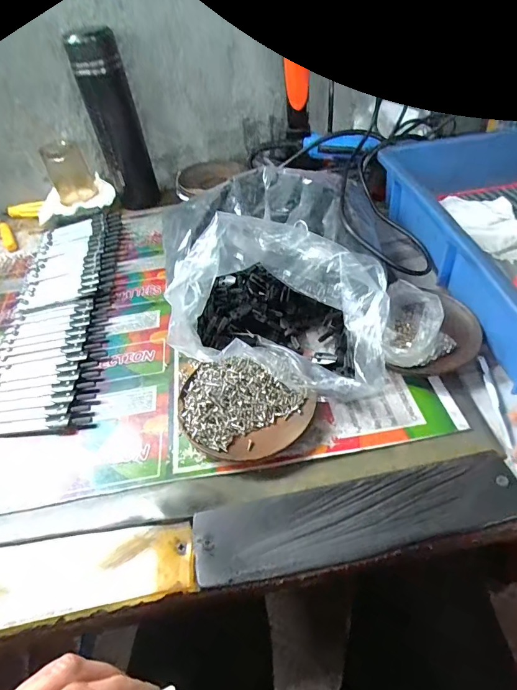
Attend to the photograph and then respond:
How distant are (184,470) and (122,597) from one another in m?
0.092

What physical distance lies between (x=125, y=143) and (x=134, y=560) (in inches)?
21.15

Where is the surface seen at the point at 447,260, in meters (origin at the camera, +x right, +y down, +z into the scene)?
(0.192, -0.086, 0.416)

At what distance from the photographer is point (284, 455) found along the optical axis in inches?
12.44

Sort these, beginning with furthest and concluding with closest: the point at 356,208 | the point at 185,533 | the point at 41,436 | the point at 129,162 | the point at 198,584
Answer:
1. the point at 129,162
2. the point at 356,208
3. the point at 41,436
4. the point at 185,533
5. the point at 198,584

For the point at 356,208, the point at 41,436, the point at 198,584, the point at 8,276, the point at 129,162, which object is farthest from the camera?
the point at 129,162

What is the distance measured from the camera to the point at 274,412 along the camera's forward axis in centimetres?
34.2

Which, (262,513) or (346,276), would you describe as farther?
(346,276)

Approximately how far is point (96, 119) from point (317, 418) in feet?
1.637

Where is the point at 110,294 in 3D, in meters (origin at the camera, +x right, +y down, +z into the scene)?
(-0.176, -0.060, 0.484)

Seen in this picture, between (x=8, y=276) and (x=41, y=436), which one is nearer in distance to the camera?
(x=41, y=436)

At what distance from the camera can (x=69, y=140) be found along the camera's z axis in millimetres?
596

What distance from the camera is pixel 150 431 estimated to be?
352 millimetres

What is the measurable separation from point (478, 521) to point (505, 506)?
0.83 inches

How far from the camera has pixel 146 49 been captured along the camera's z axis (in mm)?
552

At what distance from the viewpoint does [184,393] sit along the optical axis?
1.164 feet

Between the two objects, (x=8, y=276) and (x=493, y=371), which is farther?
(x=8, y=276)

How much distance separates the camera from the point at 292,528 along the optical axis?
277mm

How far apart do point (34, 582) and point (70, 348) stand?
0.724 feet

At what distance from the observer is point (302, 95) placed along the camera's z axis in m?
0.582

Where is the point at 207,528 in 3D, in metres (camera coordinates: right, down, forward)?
(-0.036, 0.127, 0.283)

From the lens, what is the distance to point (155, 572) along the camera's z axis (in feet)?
0.897

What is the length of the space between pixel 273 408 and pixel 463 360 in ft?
0.581
